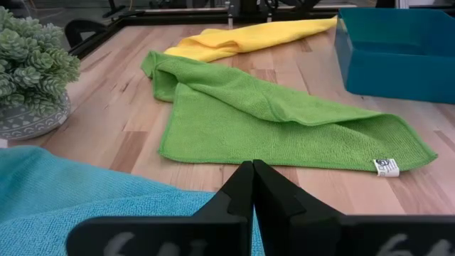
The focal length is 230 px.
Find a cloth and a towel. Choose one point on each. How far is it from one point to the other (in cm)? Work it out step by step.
Cloth: pixel (242, 119), depth ≈ 30.3 cm
Towel: pixel (59, 191), depth ≈ 21.3 cm
Gap across the image ≈ 19.0 cm
Depth gap = 30.3 - 21.3 = 9.0 cm
Distance = √(gap across the image² + depth gap²) = √(19.0² + 9.0²) = 21.0 cm
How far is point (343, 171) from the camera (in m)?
0.233
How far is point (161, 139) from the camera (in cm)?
28.2
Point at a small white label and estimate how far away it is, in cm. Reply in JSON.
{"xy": [386, 166], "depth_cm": 23.4}
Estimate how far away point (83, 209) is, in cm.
19.1
